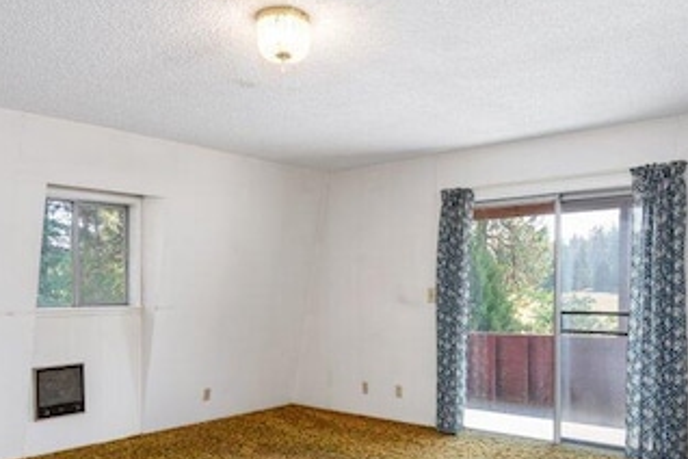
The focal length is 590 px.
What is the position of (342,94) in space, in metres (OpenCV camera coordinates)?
(0.00, -0.84, 3.87)

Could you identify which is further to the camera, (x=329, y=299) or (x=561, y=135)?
(x=329, y=299)

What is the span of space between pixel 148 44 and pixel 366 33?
1.13 m

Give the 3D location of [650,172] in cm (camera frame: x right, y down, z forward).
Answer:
(223, -40, 423)

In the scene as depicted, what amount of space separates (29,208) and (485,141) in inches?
142

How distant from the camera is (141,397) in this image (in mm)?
5035

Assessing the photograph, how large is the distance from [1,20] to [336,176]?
3.79 meters

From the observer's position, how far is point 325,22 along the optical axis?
2880 millimetres

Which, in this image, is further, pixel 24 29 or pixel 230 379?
pixel 230 379

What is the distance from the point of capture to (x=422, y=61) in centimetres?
332

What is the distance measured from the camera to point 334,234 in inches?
248

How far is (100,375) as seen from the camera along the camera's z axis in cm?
482

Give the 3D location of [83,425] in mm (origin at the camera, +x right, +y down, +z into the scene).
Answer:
(-2088, 1589, 4650)

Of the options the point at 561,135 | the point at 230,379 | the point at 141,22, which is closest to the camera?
the point at 141,22

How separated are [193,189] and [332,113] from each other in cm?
172

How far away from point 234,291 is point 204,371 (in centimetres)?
82

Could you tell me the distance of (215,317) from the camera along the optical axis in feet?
18.3

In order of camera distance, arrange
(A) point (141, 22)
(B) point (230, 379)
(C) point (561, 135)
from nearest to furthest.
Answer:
(A) point (141, 22) < (C) point (561, 135) < (B) point (230, 379)

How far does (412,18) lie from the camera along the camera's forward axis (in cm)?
281

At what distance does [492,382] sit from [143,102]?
372 cm

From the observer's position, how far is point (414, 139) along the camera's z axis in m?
4.99

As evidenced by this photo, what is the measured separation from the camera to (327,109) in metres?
4.19

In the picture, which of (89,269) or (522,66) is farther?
(89,269)
